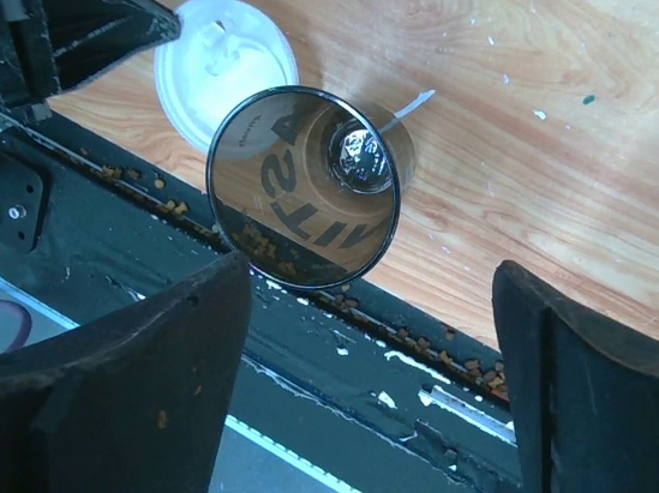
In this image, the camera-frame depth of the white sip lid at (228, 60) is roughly 30.9 cm.
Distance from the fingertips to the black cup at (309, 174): 13.6 cm.
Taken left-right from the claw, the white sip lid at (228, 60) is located 9.2 cm to the left.
